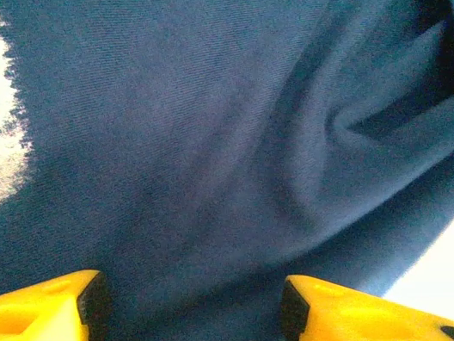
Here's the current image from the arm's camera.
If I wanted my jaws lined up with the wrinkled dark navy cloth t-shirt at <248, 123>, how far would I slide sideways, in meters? 0.019 meters right
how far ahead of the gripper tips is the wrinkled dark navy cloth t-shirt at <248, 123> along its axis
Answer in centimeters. about 4.1 centimeters
